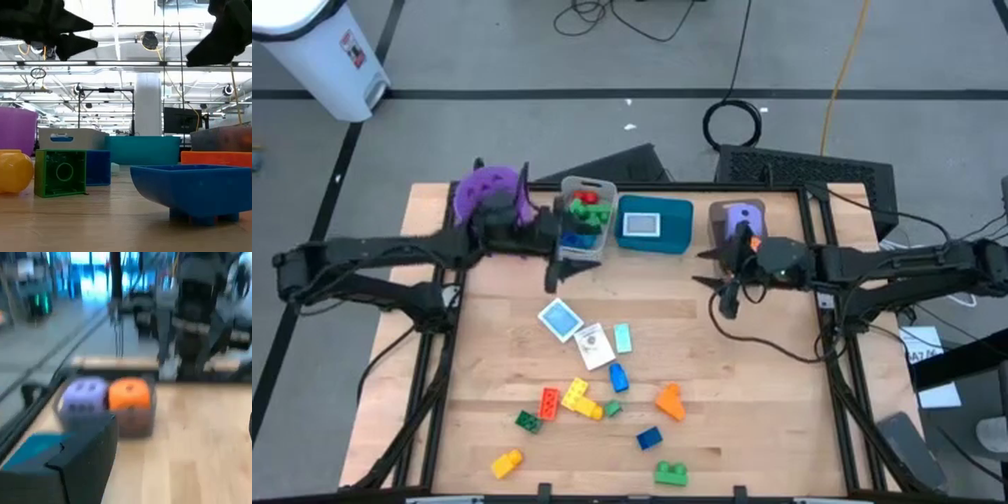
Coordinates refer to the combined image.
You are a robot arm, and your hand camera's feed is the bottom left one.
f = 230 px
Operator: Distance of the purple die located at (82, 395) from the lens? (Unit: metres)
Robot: 0.47
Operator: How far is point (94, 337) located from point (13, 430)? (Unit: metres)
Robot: 3.31
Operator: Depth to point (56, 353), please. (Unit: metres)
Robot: 3.20
